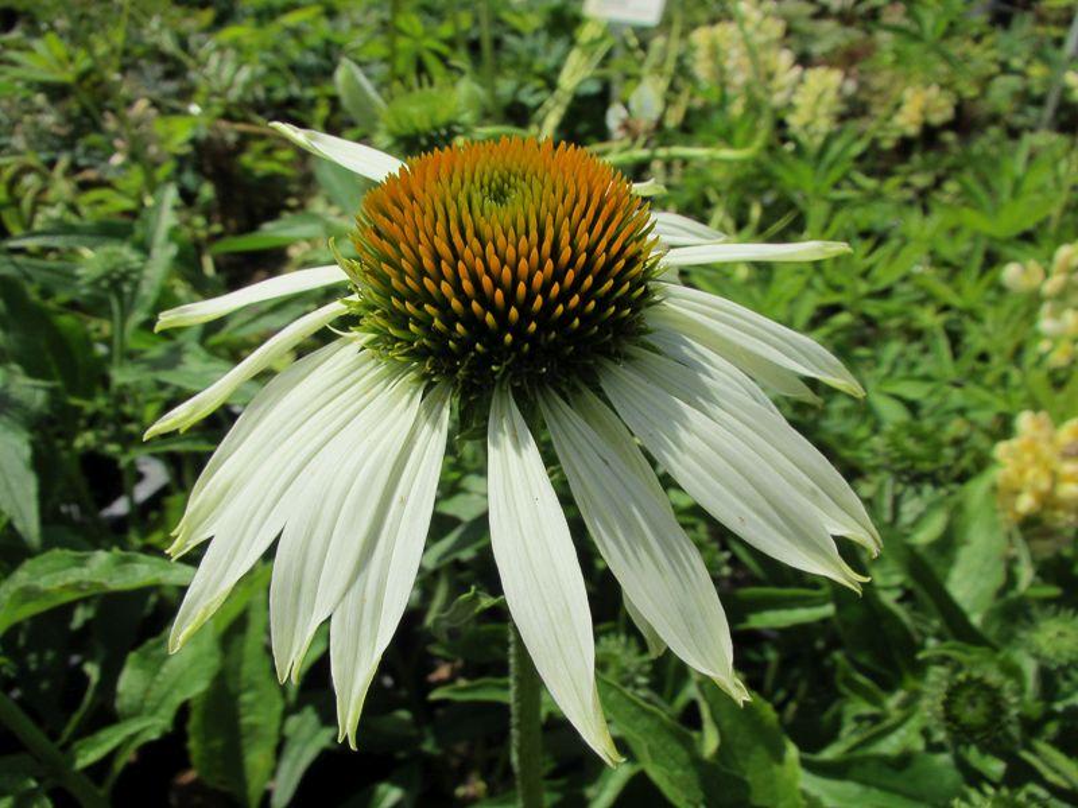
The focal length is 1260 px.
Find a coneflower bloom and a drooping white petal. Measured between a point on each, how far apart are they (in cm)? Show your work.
Coneflower bloom: at (508, 350), depth ≈ 15.4 cm
Drooping white petal: at (542, 573), depth ≈ 13.6 cm
Difference across the image ≈ 2.5 cm
Depth difference = 15.4 - 13.6 = 1.8 cm
Distance = √(difference across the image² + depth difference²) = √(2.5² + 1.8²) = 3.1 cm
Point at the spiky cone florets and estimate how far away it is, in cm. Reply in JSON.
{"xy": [503, 264], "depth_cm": 15.8}
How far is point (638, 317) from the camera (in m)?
0.160
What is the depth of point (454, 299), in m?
0.153
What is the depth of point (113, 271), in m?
0.215
